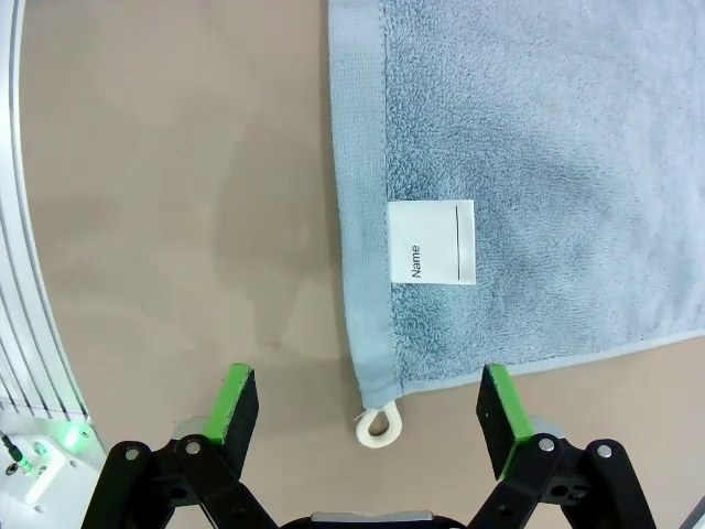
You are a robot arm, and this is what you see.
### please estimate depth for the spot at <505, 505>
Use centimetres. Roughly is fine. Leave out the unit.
7

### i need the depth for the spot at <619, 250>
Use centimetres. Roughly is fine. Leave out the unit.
16

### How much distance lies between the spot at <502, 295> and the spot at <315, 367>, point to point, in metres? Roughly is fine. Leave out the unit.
0.09

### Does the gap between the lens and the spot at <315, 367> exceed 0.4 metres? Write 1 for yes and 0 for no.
0

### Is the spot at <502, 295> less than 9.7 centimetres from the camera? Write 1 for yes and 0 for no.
0

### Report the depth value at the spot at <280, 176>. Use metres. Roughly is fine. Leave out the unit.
0.14

